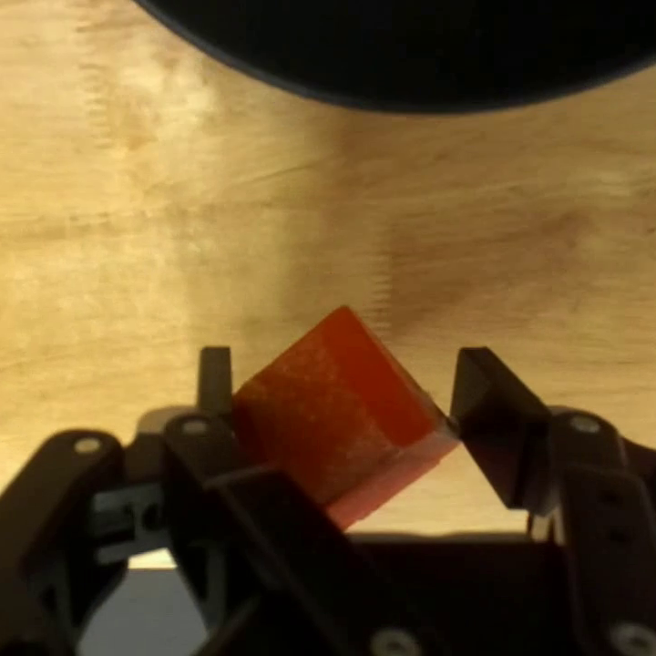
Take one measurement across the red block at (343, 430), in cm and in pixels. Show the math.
Physical size ~ 3.8 cm
Edges: (281, 354), (395, 494)
Apparent size = sqrt((395 - 281)**2 + (494 - 354)**2) = 181 px
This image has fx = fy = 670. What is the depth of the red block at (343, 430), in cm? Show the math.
Distance from the camera = focal length * physical size / apparent size = 670 * 3.8 / 181 = 14.1 cm
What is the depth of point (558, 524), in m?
0.093
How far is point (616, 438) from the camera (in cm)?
12.0
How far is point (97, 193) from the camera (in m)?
0.206
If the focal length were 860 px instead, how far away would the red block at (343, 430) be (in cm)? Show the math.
Distance from the camera = focal length * physical size / apparent size = 860 * 3.8 / 181 = 18.1 cm
